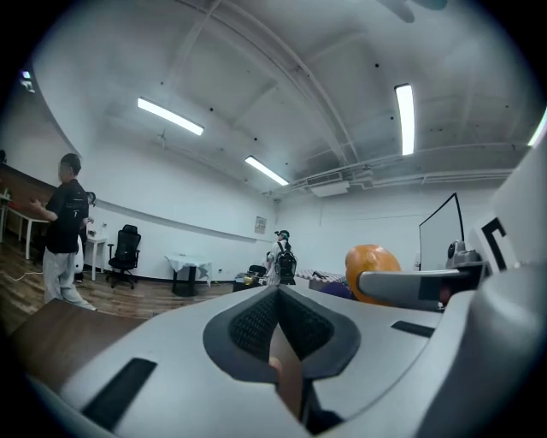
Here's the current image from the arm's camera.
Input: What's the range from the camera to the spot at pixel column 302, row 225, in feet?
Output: 14.5 feet
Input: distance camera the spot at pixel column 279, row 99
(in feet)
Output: 6.0 feet
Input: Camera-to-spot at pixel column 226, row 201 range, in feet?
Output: 12.7 feet
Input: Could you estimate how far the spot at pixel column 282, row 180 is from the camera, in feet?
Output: 10.8 feet
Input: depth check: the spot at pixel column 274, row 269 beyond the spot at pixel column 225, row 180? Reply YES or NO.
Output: NO
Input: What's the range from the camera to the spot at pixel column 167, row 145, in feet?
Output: 8.1 feet
